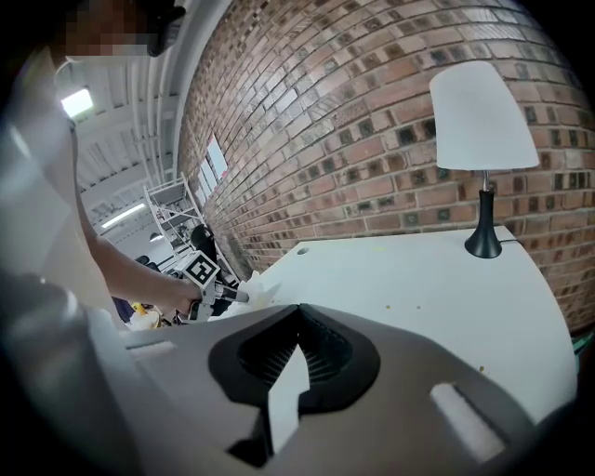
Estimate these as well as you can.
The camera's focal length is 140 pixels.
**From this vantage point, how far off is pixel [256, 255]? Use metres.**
1.214 m from the camera.

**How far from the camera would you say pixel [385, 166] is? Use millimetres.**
351 mm from the camera.

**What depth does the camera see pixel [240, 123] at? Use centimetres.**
The depth is 59.9 cm.

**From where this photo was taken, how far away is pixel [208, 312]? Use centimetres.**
About 27.0 cm.

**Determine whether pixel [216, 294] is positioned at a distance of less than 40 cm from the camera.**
yes

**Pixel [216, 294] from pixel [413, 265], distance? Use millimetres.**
Estimated: 469 mm.

